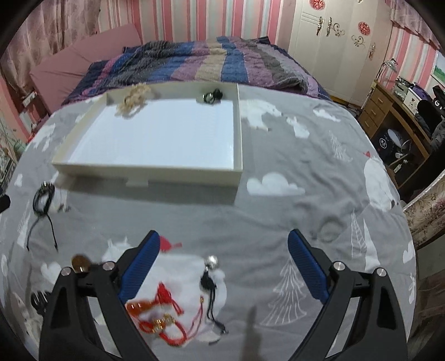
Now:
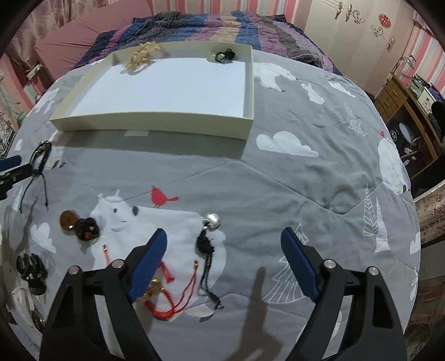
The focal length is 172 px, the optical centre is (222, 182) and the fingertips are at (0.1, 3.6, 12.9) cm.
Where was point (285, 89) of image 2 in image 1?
[271, 127]
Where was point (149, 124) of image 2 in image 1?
[148, 176]
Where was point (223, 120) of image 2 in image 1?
[216, 173]
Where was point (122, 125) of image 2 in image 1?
[123, 175]
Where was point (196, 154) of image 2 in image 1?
[194, 203]
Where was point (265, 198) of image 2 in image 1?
[258, 239]
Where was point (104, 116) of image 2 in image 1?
[105, 167]
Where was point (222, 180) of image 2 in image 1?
[219, 226]
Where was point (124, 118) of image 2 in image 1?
[124, 170]
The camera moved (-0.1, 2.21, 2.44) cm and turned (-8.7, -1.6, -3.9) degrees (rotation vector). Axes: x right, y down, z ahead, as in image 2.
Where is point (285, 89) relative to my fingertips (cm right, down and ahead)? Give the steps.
Match in image 1: (271, 127)
Lens distortion: too large to triangulate
Depth ≈ 24.0 cm
Right of the camera ≈ 10.3 cm
Down from the camera ≈ -15.4 cm
Offset = (right, down, depth) - fingertips = (10.3, -15.4, 24.0) - (0.1, 3.6, 12.9) = (10.2, -19.0, 11.1) cm
Would closing now pinch that exact spot? no
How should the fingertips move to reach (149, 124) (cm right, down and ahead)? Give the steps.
Match in image 1: (148, 176)
Lens distortion: too large to triangulate
Depth ≈ 17.9 cm
Right of the camera ≈ -8.6 cm
Down from the camera ≈ -6.7 cm
Offset = (right, down, depth) - fingertips = (-8.6, -6.7, 17.9) - (0.1, 3.6, 12.9) = (-8.7, -10.3, 5.0) cm
Would closing now pinch that exact spot? no
